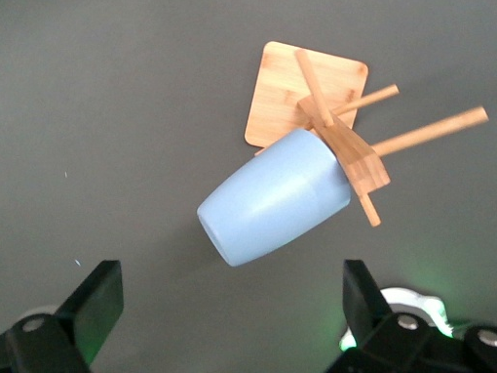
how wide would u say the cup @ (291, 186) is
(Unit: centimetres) 7.0
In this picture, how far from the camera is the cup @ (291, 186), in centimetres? 27.9
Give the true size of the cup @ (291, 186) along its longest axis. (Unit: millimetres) 109
